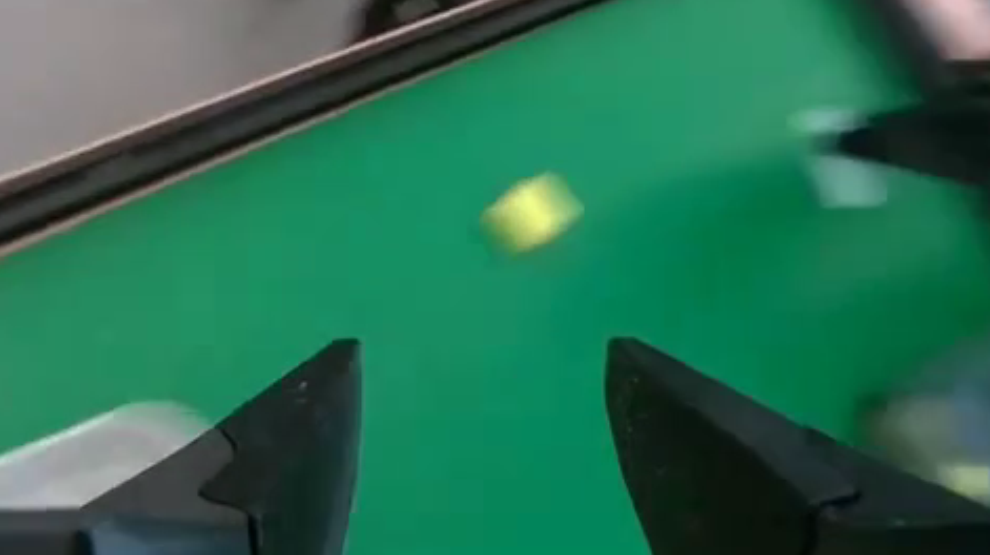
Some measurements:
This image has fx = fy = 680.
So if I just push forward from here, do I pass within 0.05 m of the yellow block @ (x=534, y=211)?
Nope
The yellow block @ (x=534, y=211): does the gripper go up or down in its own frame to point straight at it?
down
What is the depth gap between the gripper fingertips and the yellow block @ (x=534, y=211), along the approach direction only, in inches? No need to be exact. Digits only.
11
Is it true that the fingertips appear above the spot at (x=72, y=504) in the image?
Yep
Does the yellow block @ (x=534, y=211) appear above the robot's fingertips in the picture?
Yep
